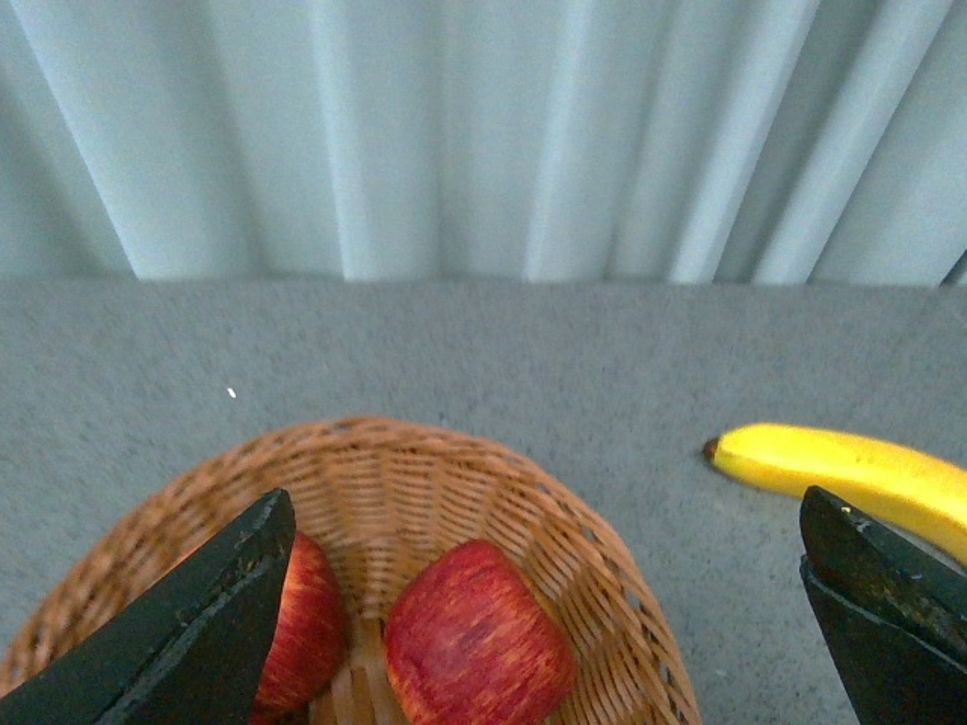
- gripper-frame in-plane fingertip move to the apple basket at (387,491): left 0.054 meters, then down 0.122 meters
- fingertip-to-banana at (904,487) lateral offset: right 0.214 meters
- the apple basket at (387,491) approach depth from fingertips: 0.140 meters
